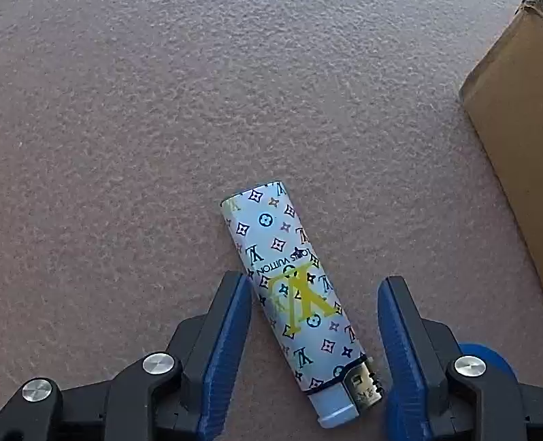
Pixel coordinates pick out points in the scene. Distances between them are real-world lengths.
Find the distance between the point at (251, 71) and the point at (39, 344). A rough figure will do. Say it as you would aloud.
Thirteen centimetres
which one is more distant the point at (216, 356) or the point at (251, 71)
The point at (251, 71)
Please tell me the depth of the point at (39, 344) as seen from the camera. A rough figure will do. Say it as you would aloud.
Twelve centimetres
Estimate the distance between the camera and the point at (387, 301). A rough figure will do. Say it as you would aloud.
Eleven centimetres
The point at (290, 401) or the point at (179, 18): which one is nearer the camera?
The point at (290, 401)
